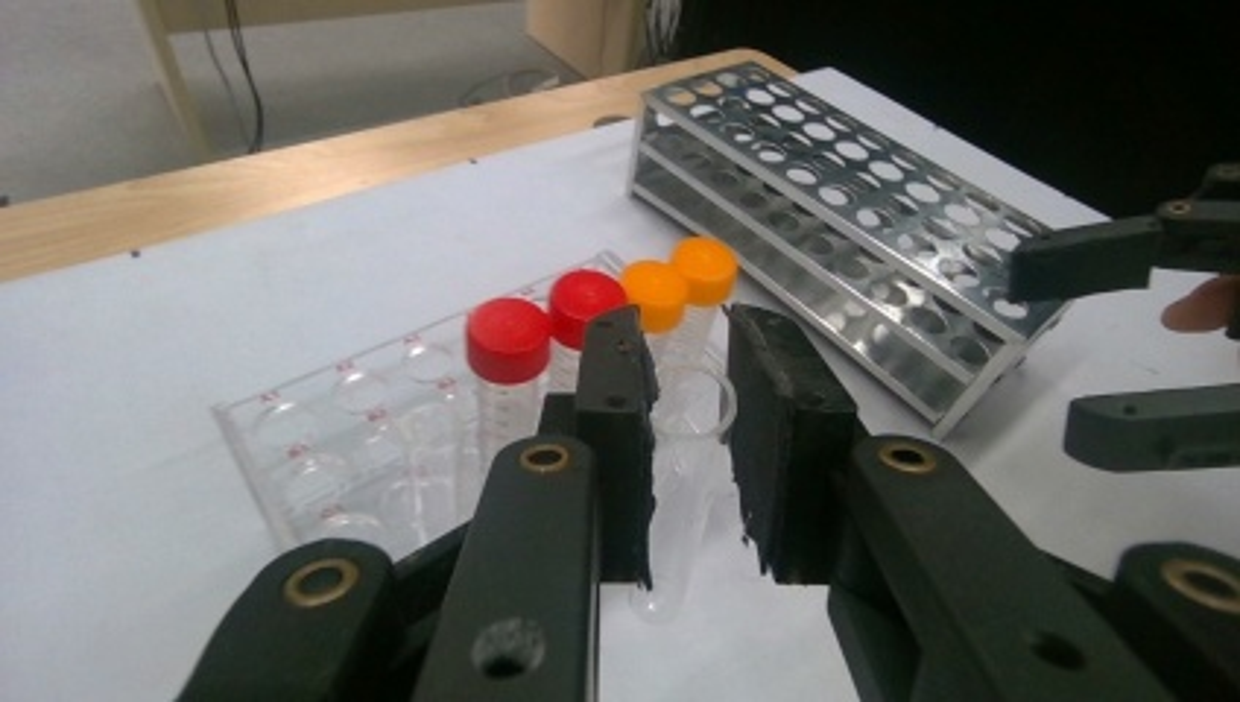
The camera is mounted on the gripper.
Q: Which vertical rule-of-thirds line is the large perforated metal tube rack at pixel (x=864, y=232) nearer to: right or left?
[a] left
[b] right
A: [b] right
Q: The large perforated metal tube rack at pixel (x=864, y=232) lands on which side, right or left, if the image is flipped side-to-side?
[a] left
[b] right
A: [a] left
